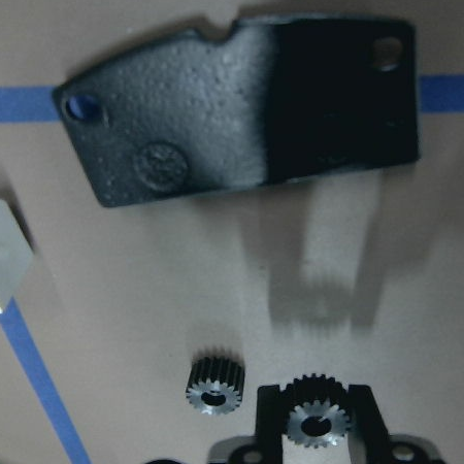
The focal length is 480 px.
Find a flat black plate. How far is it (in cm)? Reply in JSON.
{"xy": [255, 108], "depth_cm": 11.8}
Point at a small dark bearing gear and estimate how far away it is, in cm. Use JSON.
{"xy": [316, 423], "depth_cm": 14.9}
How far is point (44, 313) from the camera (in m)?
0.175
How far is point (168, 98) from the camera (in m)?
0.117
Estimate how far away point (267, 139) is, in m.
0.122
